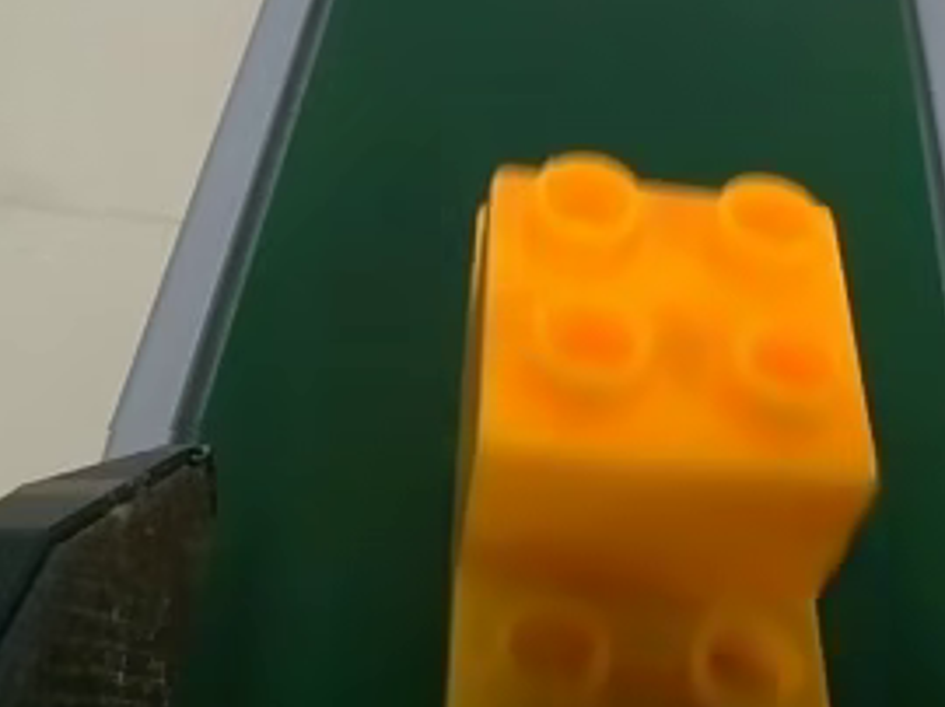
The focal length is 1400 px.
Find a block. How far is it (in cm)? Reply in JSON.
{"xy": [659, 481], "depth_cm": 9.8}
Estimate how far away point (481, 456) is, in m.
0.097
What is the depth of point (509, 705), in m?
0.103
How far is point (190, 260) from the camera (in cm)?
14.1
